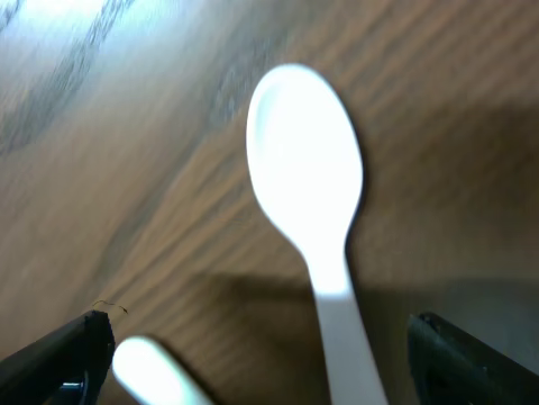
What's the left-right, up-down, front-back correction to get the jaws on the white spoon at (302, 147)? Looks like 16 millimetres right, 37 millimetres up and 40 millimetres forward.
